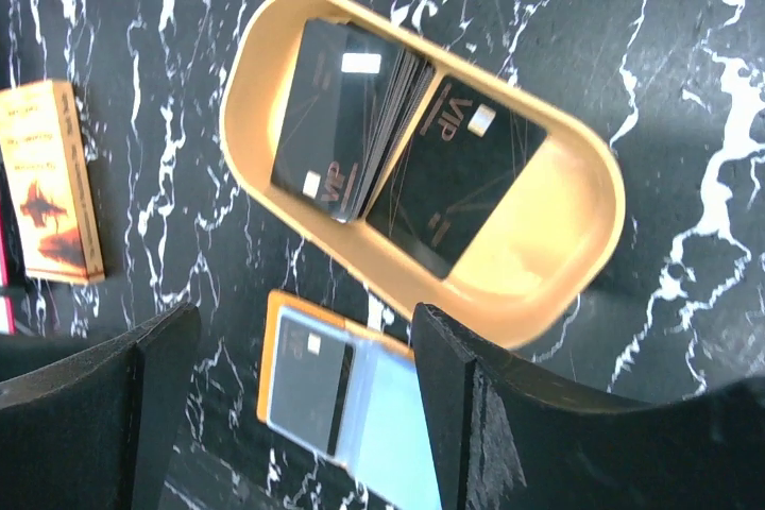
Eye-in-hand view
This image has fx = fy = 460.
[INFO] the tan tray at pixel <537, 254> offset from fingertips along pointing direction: 5 cm.
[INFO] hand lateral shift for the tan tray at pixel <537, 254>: 10 cm right.
